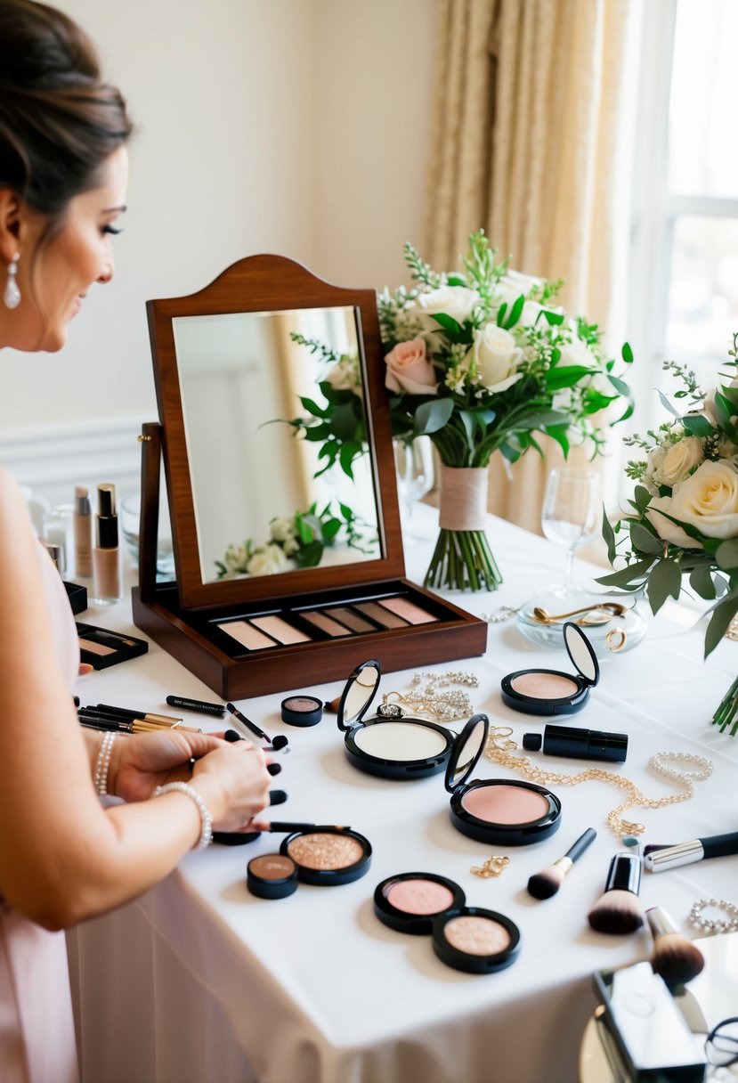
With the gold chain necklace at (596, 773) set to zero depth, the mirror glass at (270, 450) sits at twenty-nine centimetres.
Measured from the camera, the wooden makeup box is one hundred seventy centimetres away.
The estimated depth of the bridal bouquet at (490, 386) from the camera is one hundred sixty-seven centimetres.
